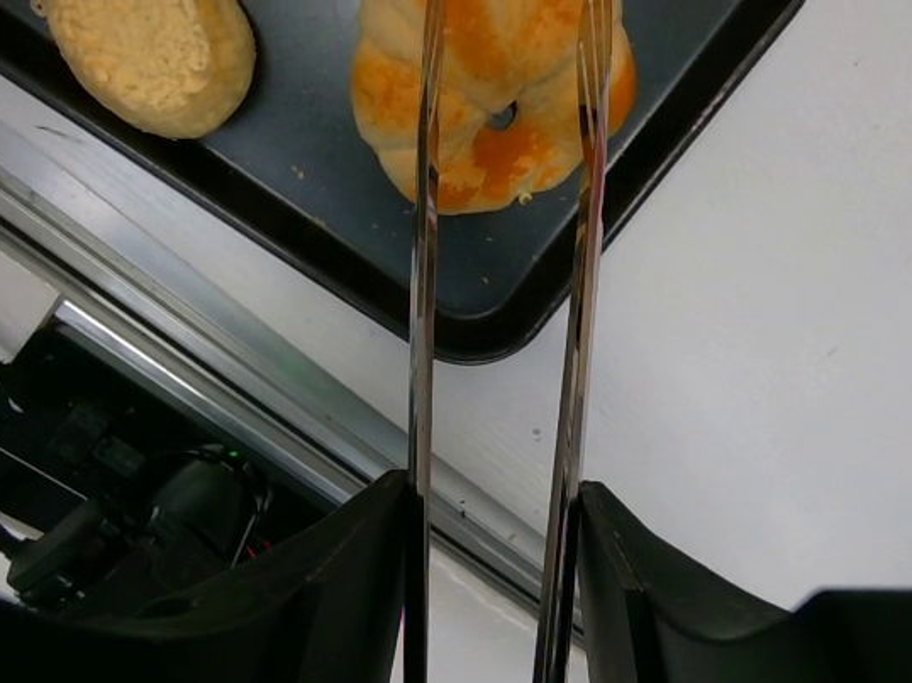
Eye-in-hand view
[request] how far left or right do the fingers have to go to be in line with the dark tray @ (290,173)
I need it in inches.
[reply] left: 3.7 inches
[request] how far left or right do the fingers have to go to be in line with the bread @ (170,63)
I need it in inches.
[reply] left: 4.6 inches
[request] How far should I advance the hand so its fingertips are level with the dark tray? I need it in inches.
[reply] roughly 6.9 inches
